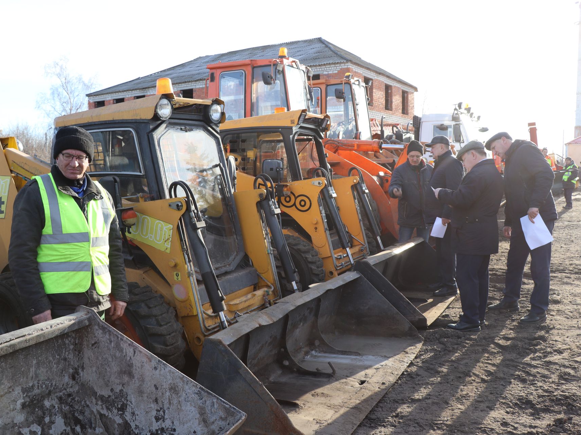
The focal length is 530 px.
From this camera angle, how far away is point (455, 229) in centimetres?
537

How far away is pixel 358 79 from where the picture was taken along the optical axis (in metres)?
11.2

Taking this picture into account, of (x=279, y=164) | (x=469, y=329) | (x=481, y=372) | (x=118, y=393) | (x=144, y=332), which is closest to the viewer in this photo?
(x=118, y=393)

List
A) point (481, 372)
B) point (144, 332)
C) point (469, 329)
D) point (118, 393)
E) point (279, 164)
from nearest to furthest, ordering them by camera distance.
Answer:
point (118, 393) → point (144, 332) → point (481, 372) → point (469, 329) → point (279, 164)

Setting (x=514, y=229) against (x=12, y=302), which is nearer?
(x=12, y=302)

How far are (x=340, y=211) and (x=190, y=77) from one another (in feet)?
78.1

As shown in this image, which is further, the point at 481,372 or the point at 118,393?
the point at 481,372

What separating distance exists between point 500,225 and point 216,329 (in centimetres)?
1139

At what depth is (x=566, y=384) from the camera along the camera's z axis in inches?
156

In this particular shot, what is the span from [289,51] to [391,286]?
1031 inches

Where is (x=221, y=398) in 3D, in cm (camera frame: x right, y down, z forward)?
(-35, 91, 264)

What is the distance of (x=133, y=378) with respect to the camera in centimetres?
274

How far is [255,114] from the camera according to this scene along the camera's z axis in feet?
28.2

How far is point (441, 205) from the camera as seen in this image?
21.8 ft

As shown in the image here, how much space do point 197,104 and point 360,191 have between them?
305 cm

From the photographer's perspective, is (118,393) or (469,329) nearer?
(118,393)

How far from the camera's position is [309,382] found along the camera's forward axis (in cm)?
391

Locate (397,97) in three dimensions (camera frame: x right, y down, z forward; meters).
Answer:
(6.64, -7.48, 32.65)

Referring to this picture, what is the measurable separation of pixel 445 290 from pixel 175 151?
3909 millimetres

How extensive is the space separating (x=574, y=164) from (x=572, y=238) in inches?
336

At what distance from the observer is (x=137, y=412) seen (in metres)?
2.75

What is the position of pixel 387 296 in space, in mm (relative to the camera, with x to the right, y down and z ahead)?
(962, 785, 5190)

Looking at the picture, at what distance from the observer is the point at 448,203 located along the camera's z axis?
5249mm
